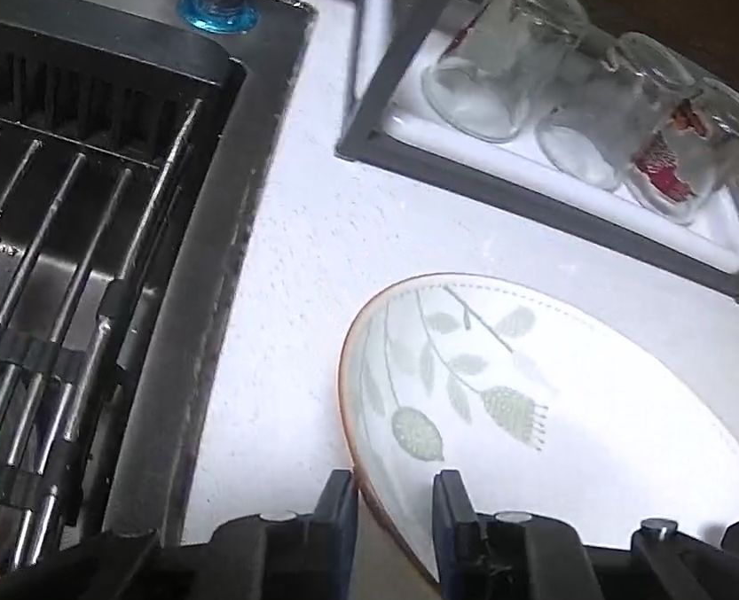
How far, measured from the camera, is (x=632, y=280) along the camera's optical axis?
35.8cm

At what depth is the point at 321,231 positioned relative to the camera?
285mm

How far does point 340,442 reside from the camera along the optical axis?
0.239m

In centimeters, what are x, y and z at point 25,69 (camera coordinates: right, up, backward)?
(-18.3, 12.4, -30.6)

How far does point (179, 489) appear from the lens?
20.6cm

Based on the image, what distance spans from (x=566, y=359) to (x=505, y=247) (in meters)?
0.107

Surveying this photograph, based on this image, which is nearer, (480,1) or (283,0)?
(480,1)

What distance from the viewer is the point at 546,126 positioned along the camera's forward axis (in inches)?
14.88

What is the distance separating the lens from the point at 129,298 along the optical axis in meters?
0.251

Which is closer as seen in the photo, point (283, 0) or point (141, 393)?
point (141, 393)

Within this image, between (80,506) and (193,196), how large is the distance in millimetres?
138

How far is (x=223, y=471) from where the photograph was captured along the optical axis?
0.707 feet

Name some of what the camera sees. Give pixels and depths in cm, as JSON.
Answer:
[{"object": "dark metal shelf", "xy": [531, 205], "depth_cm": 34.1}, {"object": "rack", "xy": [27, 193], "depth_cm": 33.0}]

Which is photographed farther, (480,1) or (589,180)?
(589,180)

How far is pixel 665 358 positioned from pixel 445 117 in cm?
17.9

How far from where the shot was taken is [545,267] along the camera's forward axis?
331 mm

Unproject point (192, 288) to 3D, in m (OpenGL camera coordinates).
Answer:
(-0.067, 0.005, -0.248)

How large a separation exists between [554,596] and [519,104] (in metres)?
0.335
